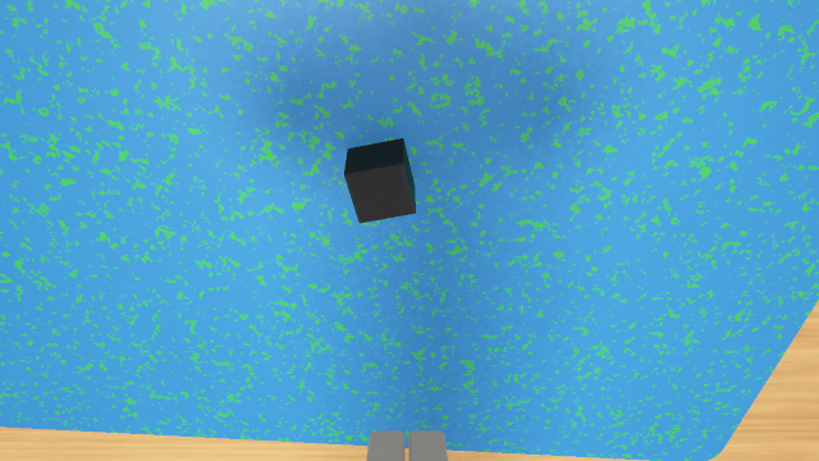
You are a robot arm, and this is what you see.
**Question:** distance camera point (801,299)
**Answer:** 287 millimetres.

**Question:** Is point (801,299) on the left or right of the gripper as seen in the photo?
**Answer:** Right.

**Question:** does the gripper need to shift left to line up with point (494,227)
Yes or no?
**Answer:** No.

